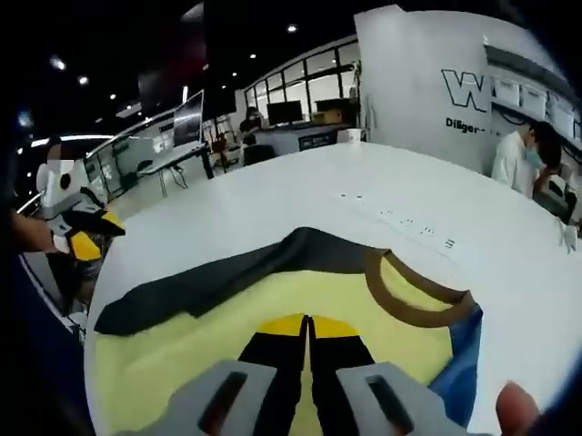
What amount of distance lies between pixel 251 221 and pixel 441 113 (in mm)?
2518

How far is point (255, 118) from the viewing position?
2749 mm

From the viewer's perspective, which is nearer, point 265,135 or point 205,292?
point 205,292

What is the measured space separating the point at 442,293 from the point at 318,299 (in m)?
0.14

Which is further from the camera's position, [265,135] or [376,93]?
[265,135]

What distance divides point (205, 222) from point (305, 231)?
24.6 cm

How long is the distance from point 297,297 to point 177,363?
0.16 metres

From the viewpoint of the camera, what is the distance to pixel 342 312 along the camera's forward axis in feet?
0.58

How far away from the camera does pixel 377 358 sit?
129 mm

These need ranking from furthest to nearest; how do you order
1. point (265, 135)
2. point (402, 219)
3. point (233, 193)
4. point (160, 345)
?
point (265, 135) → point (233, 193) → point (402, 219) → point (160, 345)

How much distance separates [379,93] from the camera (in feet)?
6.19

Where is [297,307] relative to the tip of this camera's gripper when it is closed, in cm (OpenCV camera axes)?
(-1.6, 2.8, 6.0)

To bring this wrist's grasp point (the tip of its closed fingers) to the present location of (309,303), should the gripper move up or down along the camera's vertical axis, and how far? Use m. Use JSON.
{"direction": "down", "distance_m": 0.025}

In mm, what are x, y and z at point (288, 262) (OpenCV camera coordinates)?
(-18, 45, 241)

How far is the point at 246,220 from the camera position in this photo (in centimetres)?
36.3

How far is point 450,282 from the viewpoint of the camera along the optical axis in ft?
0.60

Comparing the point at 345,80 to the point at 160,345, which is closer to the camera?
the point at 160,345

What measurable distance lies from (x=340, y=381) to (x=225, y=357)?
145mm

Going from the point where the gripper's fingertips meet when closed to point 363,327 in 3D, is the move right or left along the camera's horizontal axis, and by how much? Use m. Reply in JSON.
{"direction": "right", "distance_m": 0.046}

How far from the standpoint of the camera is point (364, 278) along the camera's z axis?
20.9 cm

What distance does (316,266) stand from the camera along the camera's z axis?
0.23 metres

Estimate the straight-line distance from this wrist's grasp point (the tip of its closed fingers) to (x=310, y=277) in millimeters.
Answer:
92

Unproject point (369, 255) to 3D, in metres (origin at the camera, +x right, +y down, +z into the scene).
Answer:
(0.086, 0.037, 0.234)

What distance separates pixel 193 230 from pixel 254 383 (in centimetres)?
37.7

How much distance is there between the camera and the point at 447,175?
0.49 metres

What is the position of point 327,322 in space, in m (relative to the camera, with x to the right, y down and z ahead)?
(0.014, 0.054, 0.098)

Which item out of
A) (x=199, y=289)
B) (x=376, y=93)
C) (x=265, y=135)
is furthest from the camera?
(x=265, y=135)
